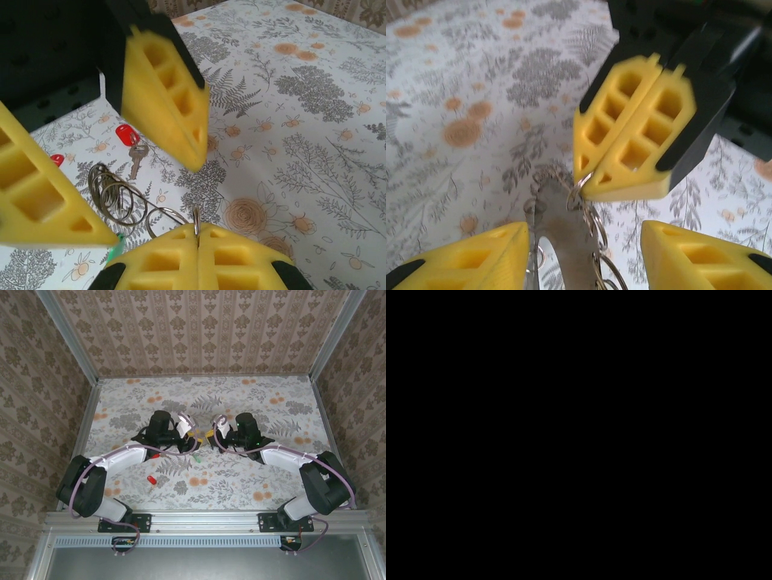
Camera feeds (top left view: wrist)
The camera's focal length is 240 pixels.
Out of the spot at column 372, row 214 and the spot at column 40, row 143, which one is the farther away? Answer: The spot at column 40, row 143
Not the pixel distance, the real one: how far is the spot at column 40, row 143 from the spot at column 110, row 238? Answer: 33.7 cm
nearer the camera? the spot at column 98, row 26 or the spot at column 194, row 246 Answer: The spot at column 194, row 246
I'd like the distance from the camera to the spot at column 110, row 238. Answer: 7.9 cm
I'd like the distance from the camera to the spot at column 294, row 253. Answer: 20.9 cm
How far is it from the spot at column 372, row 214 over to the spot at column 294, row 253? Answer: 8.6 cm
